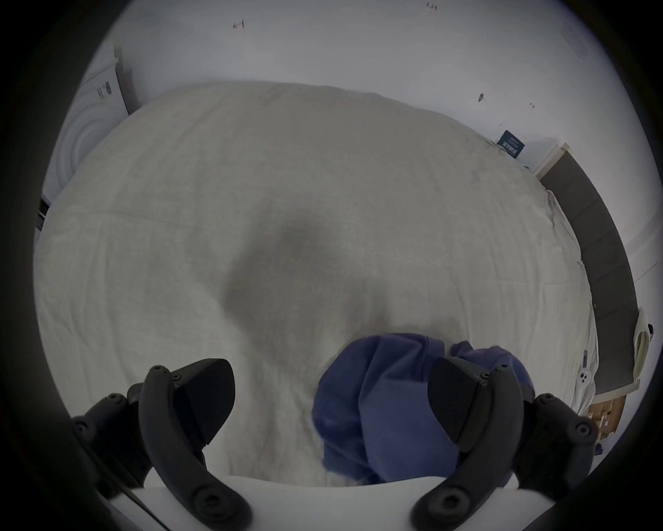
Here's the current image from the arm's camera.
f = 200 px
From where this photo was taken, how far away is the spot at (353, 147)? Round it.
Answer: 30cm.
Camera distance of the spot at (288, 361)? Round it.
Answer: 16cm.
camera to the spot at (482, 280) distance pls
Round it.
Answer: 23cm.
